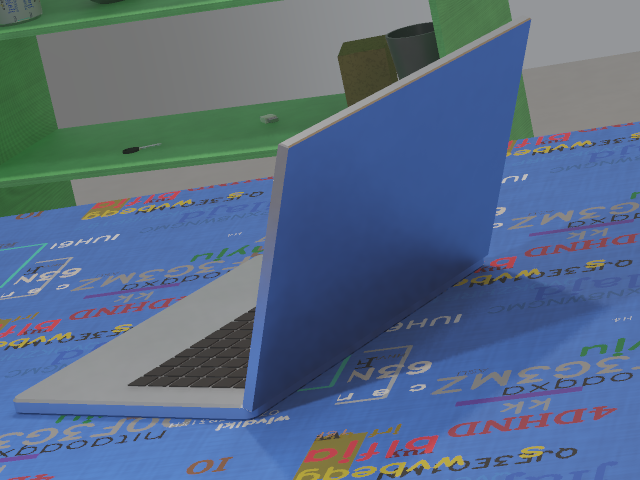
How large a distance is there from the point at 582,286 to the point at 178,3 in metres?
1.481

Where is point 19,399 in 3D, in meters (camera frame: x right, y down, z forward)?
(-0.218, 0.116, 1.819)

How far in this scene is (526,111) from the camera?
3.370 m

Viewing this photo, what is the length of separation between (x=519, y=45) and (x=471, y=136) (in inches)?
3.08

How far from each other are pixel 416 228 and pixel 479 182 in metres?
0.090

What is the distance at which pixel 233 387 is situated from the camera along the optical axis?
174.0cm

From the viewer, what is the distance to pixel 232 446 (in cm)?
166.0

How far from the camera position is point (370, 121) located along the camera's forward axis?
1691mm

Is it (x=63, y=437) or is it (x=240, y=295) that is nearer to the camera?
(x=63, y=437)

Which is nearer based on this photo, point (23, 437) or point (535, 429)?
point (535, 429)

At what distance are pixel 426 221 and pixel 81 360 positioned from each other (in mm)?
282

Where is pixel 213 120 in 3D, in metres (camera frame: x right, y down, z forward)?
(-0.147, -0.165, 3.469)

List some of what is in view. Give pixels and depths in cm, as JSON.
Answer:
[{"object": "laptop", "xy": [329, 253], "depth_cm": 171.0}]

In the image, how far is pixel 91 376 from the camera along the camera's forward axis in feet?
6.024

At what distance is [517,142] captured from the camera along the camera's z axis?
2.313m

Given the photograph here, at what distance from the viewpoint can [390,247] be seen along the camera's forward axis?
179.0 centimetres

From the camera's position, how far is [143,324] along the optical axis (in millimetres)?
1940

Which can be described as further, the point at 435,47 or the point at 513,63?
the point at 435,47
